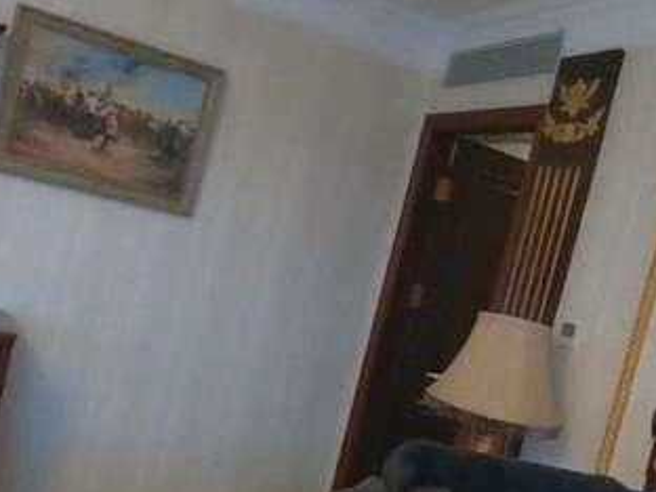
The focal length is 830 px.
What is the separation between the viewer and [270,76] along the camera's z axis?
350.9 cm

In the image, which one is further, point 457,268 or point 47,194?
point 457,268

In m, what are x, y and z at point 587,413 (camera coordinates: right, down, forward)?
(0.799, 0.515, 2.508)

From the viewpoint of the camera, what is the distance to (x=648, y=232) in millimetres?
2486

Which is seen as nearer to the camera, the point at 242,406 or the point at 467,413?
the point at 467,413

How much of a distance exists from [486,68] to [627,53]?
786mm

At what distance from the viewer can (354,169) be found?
12.177ft

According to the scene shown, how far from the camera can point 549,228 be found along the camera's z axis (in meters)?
2.846

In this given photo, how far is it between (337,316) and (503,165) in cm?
98.7

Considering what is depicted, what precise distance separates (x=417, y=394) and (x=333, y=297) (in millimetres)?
571

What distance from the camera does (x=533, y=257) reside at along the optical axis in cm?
288.6

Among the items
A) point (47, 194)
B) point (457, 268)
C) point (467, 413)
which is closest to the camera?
point (467, 413)

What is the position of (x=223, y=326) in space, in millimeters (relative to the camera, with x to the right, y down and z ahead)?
(-441, 347, 3520)

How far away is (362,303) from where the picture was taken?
3.793 meters

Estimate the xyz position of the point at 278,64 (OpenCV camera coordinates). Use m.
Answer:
(-0.204, -0.748, 3.516)

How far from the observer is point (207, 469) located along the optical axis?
354.3cm

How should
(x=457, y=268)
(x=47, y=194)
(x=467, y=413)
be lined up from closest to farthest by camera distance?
1. (x=467, y=413)
2. (x=47, y=194)
3. (x=457, y=268)

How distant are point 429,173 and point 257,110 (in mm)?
808

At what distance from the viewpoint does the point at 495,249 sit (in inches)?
134.45

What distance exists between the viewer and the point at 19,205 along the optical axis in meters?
3.134

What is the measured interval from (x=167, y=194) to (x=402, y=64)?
1.215 meters

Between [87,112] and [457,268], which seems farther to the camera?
[457,268]

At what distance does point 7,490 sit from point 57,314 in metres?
0.725
